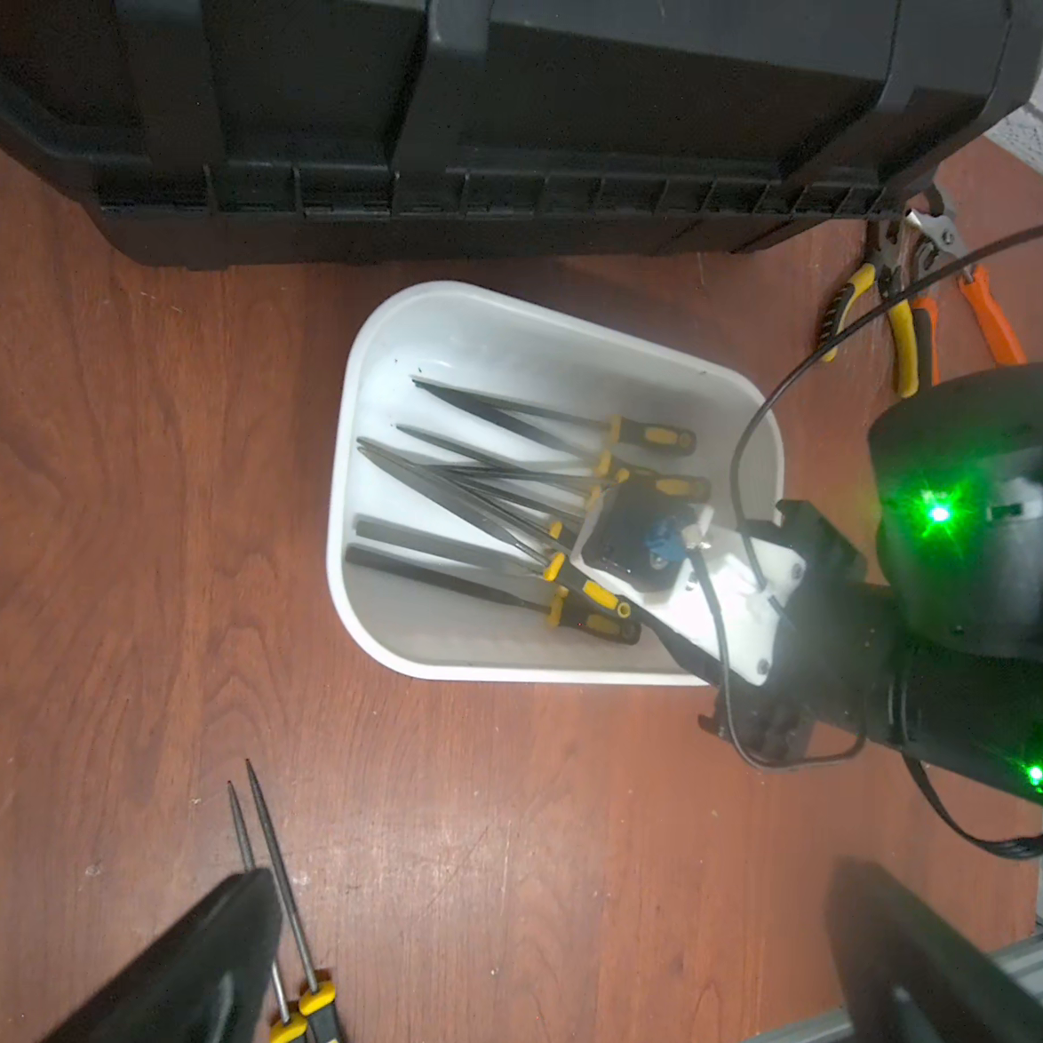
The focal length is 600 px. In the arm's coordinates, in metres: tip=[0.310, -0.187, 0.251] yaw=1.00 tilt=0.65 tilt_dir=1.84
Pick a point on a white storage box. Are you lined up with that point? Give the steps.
White storage box: pixel (461, 335)
Spot straight below the gripper: (347, 652)
Offset right in the picture ~ 0.050 m
Offset up in the picture ~ 0.152 m
Picture right, in the arm's axes = (cos(yaw), sin(yaw)) = (cos(1.00), sin(1.00)) = (0.540, 0.841)
Picture up, in the arm's axes = (-sin(yaw), cos(yaw)) = (-0.841, 0.540)
Move = offset right * picture right + offset up * picture up = 0.050 * (0.540, 0.841) + 0.152 * (-0.841, 0.540) = (-0.101, 0.124) m
Target = tip + move = (0.310, -0.187) + (-0.101, 0.124) = (0.209, -0.063) m
Length of the move = sqrt((-0.101)**2 + 0.124**2) = 0.160 m
Lined up (within 0.02 m)? 0.160 >= 0.02, so no
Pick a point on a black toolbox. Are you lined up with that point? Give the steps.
Black toolbox: pixel (248, 131)
Spot straight below the gripper: (347, 652)
Offset right in the picture ~ -0.046 m
Offset up in the picture ~ 0.169 m
Picture right, in the arm's axes = (cos(yaw), sin(yaw)) = (cos(1.00), sin(1.00)) = (0.540, 0.841)
Picture up, in the arm's axes = (-sin(yaw), cos(yaw)) = (-0.841, 0.540)
Move = offset right * picture right + offset up * picture up = -0.046 * (0.540, 0.841) + 0.169 * (-0.841, 0.540) = (-0.167, 0.053) m
Target = tip + move = (0.310, -0.187) + (-0.167, 0.053) = (0.143, -0.134) m
Length of the move = sqrt((-0.167)**2 + 0.053**2) = 0.175 m
Lined up (within 0.02 m)? 0.175 >= 0.02, so no
